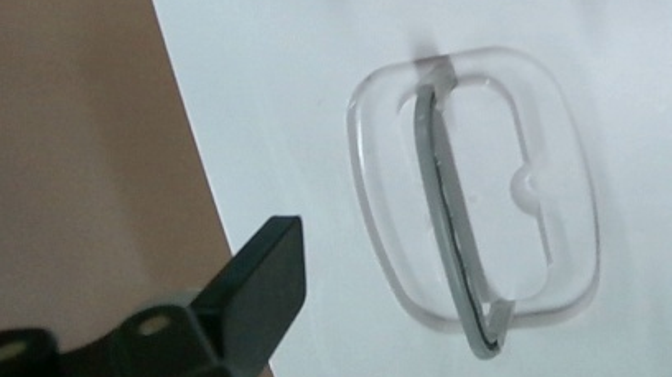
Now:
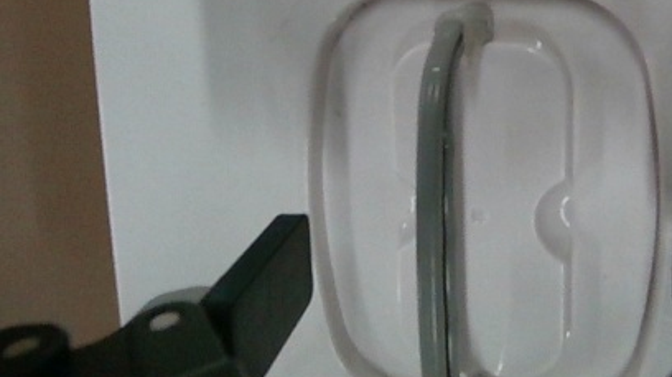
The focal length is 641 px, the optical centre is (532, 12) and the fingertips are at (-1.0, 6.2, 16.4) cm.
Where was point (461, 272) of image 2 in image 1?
[470, 237]
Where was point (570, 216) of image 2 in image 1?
[534, 187]
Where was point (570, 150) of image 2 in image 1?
[524, 145]
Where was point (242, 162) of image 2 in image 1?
[312, 195]
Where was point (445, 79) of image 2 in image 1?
[431, 118]
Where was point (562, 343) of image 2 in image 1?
[547, 270]
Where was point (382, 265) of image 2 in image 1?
[419, 244]
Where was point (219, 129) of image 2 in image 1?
[293, 177]
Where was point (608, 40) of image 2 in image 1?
[532, 71]
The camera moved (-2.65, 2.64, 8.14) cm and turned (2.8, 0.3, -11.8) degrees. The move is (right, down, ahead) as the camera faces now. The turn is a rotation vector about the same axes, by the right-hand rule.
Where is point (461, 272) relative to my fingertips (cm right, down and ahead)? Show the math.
Match in image 1: (470, 237)
Lens distortion: small
Corrected for the turn = (470, 237) rotated by (-2.8, -0.3, 11.8) degrees = (417, 255)
Shift in x = 417 − 461 = -44 px
Pixels from centre = 417 − 532 = -115 px
Depth = (focal length × move right − pixels from centre × move ahead) / shift = (641 × (-2.65) − (-115) × 8.14) / (-44) = (-1698.65 − (-936.1)) / (-44) = -762.55 / (-44) = 17.3 cm
Right of the camera = (x − centre x) × depth / focal length = (461 − 532) × 17.3 / 641 = -1.9 cm
Down from the camera = (y − centre y) × depth / focal length = (272 − 12) × 17.3 / 641 = 7.0 cm
From the fingertips = (right, down, depth) − fingertips = (-1.9, 7.0, 17.3) − (-1.0, 6.2, 16.4) = (-0.9, 0.8, 0.9) cm
Between the fingers? maybe
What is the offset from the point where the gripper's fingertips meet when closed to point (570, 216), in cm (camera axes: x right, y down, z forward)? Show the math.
Match in image 1: (534, 187)
Lens distortion: small
Corrected for the turn = (534, 187) rotated by (-2.8, -0.3, 11.8) degrees = (491, 217)
Shift in x = 491 − 570 = -79 px
Pixels from centre = 491 − 532 = -41 px
Depth = (focal length × move right − pixels from centre × move ahead) / shift = (641 × (-2.65) − (-41) × 8.14) / (-79) = (-1698.65 − (-333.74)) / (-79) = -1364.91 / (-79) = 17.3 cm
Right of the camera = (x − centre x) × depth / focal length = (570 − 532) × 17.3 / 641 = 1.0 cm
Down from the camera = (y − centre y) × depth / focal length = (216 − 12) × 17.3 / 641 = 5.5 cm
From the fingertips = (right, down, depth) − fingertips = (1.0, 5.5, 17.3) − (-1.0, 6.2, 16.4) = (2.0, -0.7, 0.9) cm
Between the fingers? maybe
